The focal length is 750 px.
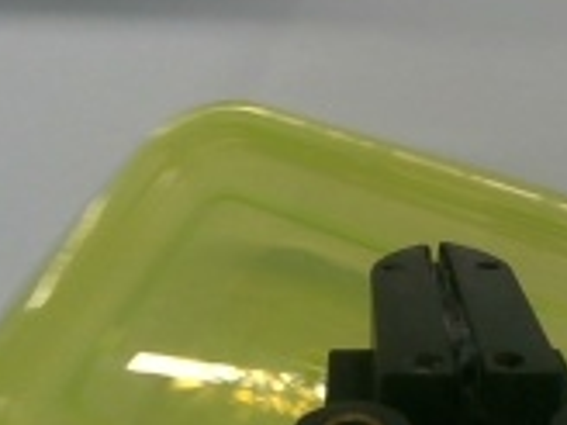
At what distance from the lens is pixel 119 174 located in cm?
27.9

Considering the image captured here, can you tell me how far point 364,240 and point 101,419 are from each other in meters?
0.10

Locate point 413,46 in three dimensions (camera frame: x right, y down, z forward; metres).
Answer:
(0.048, -0.060, 0.274)

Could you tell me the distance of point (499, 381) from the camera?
7.3 centimetres

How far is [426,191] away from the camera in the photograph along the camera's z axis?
234 mm

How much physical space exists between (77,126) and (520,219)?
17.4cm

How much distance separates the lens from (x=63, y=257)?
0.866ft

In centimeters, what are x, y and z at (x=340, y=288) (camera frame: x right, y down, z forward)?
(1.8, 2.3, 22.4)

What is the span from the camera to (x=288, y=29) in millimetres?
298

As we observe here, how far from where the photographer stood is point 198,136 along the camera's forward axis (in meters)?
0.28

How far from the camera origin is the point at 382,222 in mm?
234

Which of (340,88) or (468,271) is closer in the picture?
(468,271)

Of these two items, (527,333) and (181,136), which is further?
(181,136)

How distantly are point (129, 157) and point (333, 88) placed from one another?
0.08 m

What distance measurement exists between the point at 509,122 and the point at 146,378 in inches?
5.51

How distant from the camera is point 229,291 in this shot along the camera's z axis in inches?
9.29

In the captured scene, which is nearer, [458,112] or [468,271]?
[468,271]

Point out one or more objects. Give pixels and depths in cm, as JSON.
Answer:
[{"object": "lime-green lidded container", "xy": [281, 319], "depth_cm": 22.5}]
